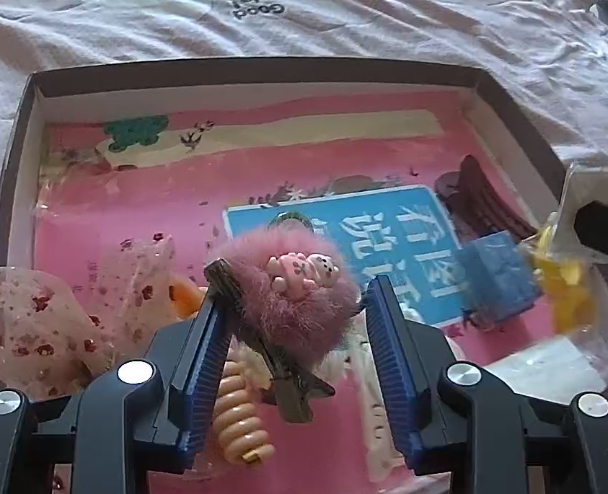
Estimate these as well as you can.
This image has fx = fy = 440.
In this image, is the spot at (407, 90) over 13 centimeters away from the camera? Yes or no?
Yes.
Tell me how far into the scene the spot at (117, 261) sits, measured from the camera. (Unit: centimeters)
I'd estimate 14.2 centimeters.
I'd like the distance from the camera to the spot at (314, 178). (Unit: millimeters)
The depth is 240 millimeters.
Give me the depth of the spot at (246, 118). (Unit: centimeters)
I'd say 25.1 centimeters.
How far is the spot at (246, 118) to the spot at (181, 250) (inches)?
Estimated: 3.8 inches.
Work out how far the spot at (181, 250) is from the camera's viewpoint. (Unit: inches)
Around 7.7 inches.
